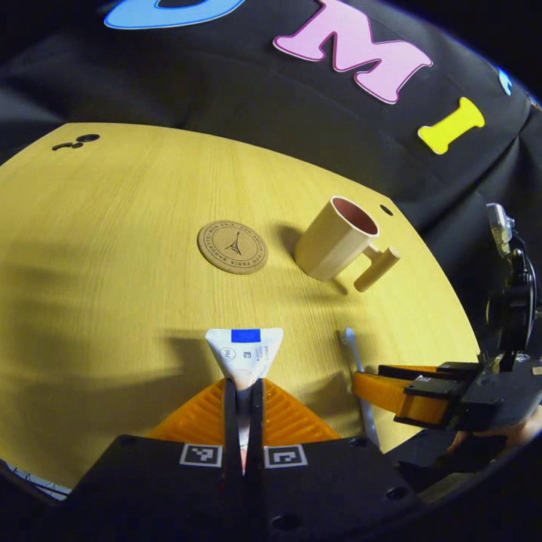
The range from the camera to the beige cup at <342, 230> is 25 cm.
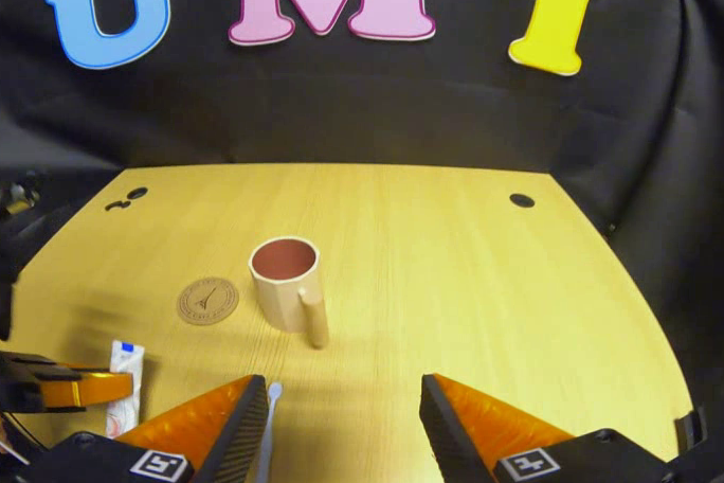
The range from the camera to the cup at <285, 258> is 37 cm.
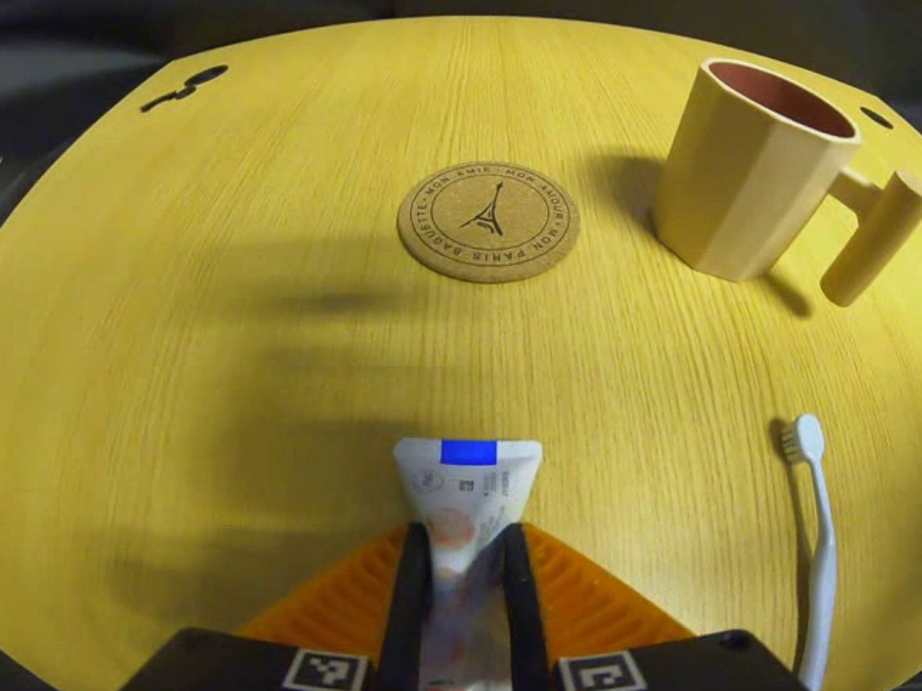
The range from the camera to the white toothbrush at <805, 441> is 15 cm.
